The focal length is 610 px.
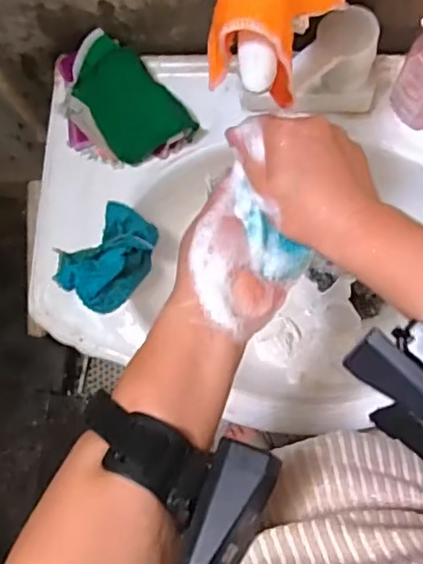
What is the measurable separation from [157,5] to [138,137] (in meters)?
0.137

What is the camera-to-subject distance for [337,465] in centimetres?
40.0

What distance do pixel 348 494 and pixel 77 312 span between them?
39.9 cm

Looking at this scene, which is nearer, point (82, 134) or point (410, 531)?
point (410, 531)

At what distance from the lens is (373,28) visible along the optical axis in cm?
58.3

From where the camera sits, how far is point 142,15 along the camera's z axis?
25.98 inches

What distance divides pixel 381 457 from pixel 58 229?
439 mm

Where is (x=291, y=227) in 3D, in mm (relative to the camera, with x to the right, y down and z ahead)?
(51, -34, 391)

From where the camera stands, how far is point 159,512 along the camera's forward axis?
31.4 centimetres

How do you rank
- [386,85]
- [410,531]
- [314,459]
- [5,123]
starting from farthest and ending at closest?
[5,123] > [386,85] > [314,459] > [410,531]

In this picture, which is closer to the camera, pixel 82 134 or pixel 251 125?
pixel 251 125

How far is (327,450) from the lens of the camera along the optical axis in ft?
1.365

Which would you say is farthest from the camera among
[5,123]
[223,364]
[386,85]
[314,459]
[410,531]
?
[5,123]

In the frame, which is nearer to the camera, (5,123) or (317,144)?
(317,144)

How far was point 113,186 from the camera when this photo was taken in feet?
2.292

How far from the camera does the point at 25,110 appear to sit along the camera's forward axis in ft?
2.845

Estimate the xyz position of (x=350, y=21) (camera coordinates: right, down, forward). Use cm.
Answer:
(13.1, -24.5, 58.2)

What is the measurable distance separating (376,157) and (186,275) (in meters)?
0.377

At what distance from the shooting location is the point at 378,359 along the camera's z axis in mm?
333

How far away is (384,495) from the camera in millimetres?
368

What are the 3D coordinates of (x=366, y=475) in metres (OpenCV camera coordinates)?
(0.100, 0.125, 0.387)

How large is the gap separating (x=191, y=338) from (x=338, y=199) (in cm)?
12.5

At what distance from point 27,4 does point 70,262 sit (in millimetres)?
280
